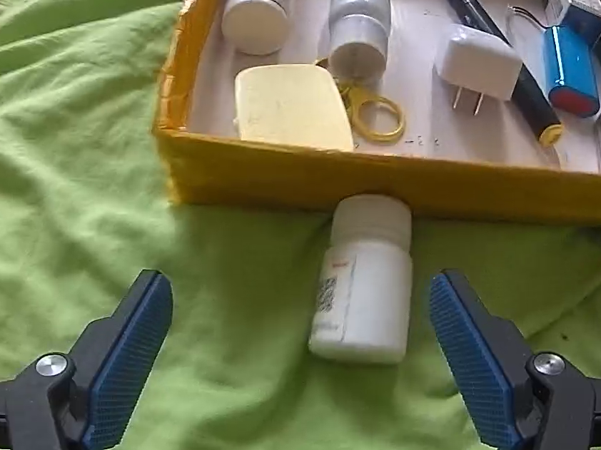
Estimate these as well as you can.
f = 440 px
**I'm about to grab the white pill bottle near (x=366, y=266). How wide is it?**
About 3.1 cm.

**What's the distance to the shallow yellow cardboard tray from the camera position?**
About 15.3 cm.

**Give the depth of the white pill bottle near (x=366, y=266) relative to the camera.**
About 14.2 cm.

